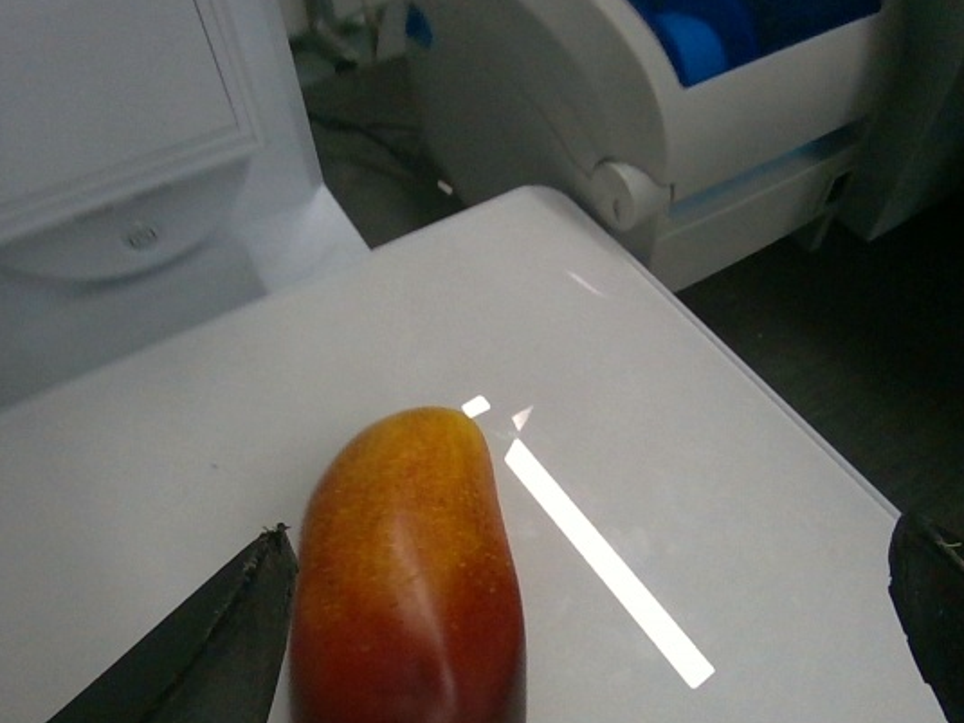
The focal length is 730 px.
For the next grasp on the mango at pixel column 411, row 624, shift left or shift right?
left

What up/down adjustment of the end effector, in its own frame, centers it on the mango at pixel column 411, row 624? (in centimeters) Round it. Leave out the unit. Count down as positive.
6

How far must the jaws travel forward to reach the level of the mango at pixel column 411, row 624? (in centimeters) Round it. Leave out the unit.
4

